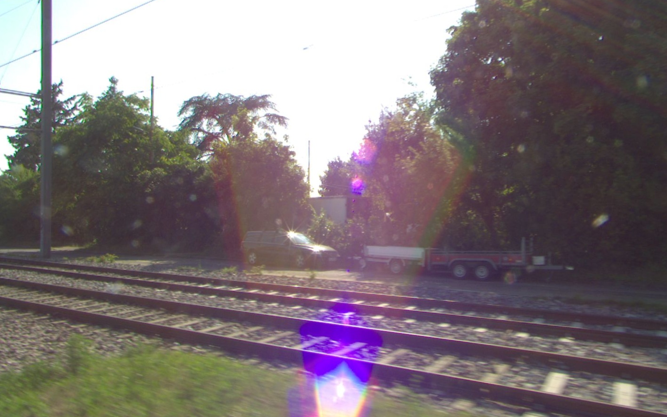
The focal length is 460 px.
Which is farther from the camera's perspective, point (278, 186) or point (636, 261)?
point (278, 186)

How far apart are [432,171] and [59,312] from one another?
11.5 meters

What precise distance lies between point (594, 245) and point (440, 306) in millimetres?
8148

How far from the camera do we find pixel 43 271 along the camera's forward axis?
1623cm

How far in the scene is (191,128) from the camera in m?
44.2

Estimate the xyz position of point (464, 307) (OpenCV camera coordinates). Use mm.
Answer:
(2692, 1953, 9406)

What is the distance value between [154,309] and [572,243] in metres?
13.1

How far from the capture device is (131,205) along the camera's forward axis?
97.4ft

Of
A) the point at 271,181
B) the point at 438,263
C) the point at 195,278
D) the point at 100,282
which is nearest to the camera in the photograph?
the point at 100,282

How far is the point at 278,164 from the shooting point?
2379 centimetres

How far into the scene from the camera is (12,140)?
67.8m

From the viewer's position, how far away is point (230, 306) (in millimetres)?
9339

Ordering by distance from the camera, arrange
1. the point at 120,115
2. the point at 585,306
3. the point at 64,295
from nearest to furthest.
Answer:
the point at 585,306, the point at 64,295, the point at 120,115

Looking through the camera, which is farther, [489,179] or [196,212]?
[196,212]

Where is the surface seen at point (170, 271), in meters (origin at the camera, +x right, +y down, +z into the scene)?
(-5.60, 2.10, 16.03)

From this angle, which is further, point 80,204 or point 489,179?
point 80,204

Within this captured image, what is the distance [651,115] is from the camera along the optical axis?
13.3 metres

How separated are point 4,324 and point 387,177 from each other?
17.9m

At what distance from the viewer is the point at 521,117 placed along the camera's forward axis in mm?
15798

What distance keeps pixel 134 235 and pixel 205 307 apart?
25.3m

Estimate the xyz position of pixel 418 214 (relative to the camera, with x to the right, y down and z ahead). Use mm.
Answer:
(3595, 266, 19443)

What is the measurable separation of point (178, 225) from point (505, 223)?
2334 centimetres

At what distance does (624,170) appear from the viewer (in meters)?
14.0
